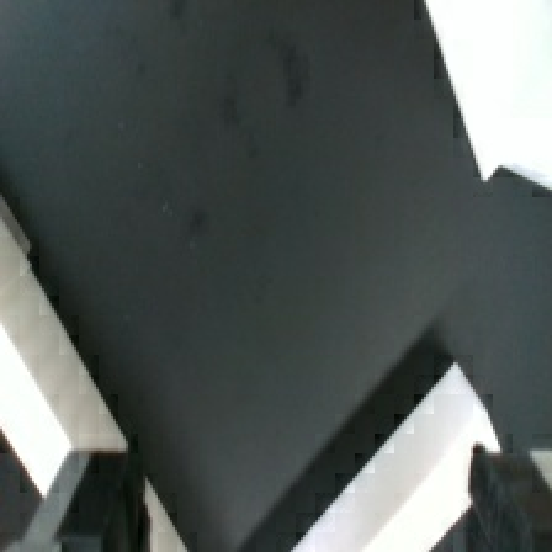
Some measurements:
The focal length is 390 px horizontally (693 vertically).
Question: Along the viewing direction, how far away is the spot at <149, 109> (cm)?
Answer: Approximately 17.8 cm.

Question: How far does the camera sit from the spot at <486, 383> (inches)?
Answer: The camera is 8.2 in from the spot at <486, 383>.

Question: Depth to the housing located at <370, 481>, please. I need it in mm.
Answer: The housing located at <370, 481> sits about 204 mm away.

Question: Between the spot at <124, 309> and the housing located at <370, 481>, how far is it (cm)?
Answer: Approximately 13.5 cm.

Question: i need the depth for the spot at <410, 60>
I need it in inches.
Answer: Its depth is about 7.1 in.

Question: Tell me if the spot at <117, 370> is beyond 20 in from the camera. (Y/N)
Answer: N

